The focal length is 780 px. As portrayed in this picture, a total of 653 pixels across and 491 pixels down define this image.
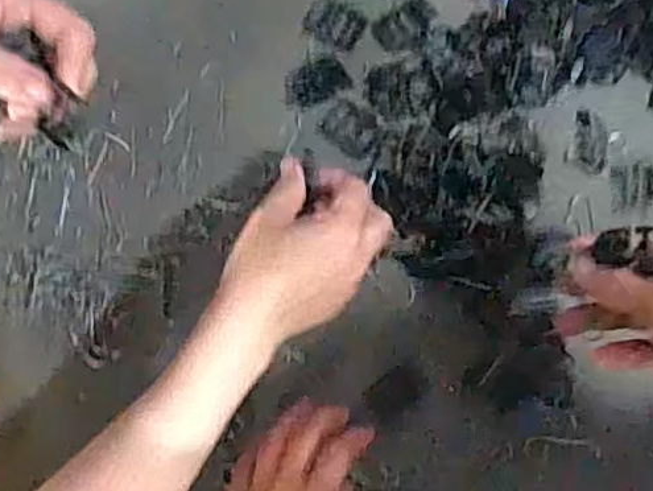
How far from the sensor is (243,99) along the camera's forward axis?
21.13 inches

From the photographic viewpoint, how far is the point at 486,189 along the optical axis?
51.6 centimetres

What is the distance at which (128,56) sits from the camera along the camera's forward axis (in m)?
0.538

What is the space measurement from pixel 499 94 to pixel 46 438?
14.62 inches

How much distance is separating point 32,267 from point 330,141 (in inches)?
8.65

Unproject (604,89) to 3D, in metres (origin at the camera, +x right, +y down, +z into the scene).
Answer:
(0.185, -0.104, 0.518)

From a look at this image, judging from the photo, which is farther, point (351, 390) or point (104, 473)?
point (351, 390)

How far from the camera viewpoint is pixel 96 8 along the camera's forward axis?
0.534 meters

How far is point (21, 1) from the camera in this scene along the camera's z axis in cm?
38.4

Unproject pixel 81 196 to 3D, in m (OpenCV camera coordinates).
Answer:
(-0.167, -0.034, 0.536)

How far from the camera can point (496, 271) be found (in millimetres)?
515

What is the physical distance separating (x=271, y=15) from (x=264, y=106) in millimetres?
64

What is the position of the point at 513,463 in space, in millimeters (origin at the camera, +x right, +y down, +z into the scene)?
(123, 144, 511)

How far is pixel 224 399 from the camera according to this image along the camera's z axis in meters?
0.431

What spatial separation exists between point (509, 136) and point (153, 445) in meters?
0.296

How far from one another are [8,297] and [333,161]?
238 mm

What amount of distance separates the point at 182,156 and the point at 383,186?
0.139 m

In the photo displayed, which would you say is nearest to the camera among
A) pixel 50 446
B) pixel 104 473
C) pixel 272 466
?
pixel 104 473

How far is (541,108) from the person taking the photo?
0.510m

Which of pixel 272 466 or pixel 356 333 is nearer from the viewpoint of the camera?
pixel 272 466

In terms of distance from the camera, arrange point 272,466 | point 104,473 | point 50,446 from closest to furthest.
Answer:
1. point 104,473
2. point 272,466
3. point 50,446

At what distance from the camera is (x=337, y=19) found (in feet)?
1.758
